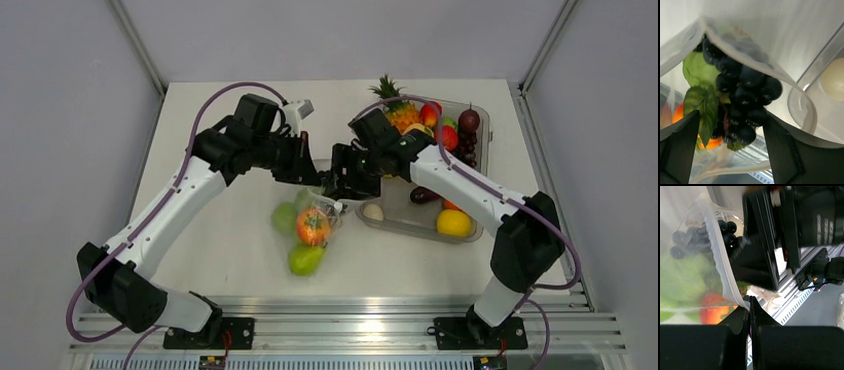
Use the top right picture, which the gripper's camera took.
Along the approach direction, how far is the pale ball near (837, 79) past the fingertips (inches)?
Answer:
Roughly 2.0 inches ahead of the tips.
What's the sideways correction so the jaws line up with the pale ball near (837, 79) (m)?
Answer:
Best guess: 0.133 metres right.
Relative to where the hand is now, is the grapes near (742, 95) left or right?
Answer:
Right for the grapes near (742, 95).
